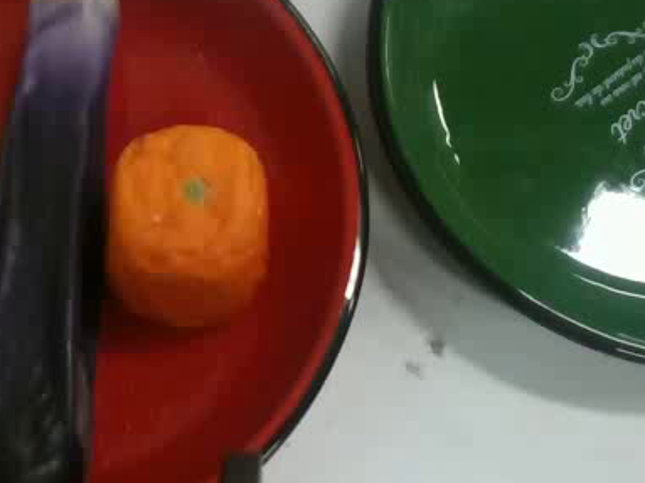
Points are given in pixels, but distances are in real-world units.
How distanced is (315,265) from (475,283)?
6.3 centimetres

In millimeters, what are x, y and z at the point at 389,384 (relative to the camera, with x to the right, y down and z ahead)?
(23, 50, 351)

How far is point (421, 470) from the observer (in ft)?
1.123

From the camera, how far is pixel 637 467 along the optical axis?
1.140 feet

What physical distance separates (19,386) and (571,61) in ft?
0.773

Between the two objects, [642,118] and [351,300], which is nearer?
[351,300]

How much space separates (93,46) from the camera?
0.345 meters

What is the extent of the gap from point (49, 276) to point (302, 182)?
91mm

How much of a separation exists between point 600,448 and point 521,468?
1.13 inches

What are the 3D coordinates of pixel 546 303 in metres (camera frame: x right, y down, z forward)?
(0.073, 0.020, 0.332)

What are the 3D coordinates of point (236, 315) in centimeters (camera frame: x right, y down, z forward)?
(-3.0, 2.5, 34.8)

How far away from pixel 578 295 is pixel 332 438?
9.9cm

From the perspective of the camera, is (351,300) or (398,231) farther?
(398,231)

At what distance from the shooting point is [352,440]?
0.344 meters

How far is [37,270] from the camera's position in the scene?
31.7 cm

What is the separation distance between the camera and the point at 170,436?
33.6 cm

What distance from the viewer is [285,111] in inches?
14.12

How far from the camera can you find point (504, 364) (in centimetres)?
35.6

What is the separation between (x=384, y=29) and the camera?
1.151ft

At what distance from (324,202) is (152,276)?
0.064 meters
